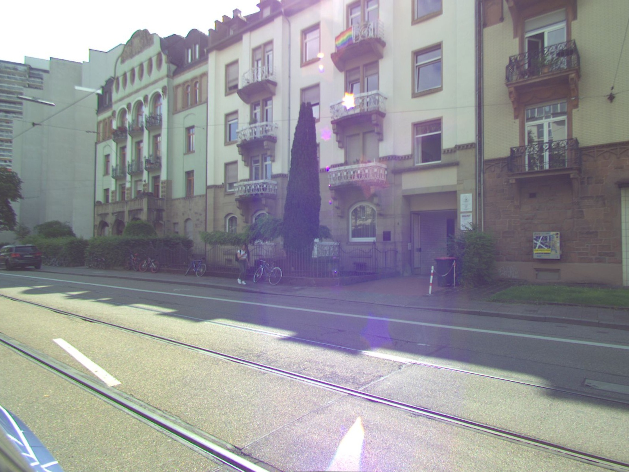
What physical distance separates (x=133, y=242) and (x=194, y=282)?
9.90 meters

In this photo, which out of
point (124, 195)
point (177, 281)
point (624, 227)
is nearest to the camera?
point (624, 227)

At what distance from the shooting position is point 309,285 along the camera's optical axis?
48.7 ft

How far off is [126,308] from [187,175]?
2338 centimetres

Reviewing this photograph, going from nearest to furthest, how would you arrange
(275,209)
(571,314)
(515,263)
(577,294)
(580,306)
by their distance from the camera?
(571,314) → (580,306) → (577,294) → (515,263) → (275,209)

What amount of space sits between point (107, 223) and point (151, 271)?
1691 cm

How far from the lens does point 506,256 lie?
15993 millimetres

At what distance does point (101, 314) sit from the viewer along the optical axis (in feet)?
28.9

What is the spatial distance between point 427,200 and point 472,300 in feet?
28.6

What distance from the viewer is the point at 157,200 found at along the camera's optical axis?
3184cm

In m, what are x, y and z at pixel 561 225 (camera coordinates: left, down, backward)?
(-9.54, -0.38, -14.78)

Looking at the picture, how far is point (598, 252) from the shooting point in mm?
13958

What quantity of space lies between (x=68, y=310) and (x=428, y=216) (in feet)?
56.3

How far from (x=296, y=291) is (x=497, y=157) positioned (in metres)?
10.1

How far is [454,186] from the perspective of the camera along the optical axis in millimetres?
17240

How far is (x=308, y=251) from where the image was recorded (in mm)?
16253

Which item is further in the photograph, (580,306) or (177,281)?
(177,281)

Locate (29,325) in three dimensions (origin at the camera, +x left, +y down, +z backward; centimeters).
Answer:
(544, 166, -772)

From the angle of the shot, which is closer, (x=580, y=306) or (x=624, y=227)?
(x=580, y=306)

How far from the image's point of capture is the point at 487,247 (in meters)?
14.7

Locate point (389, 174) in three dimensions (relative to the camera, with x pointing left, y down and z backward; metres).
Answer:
(-3.74, -2.97, -19.27)

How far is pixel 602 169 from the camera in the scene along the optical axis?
45.8 ft
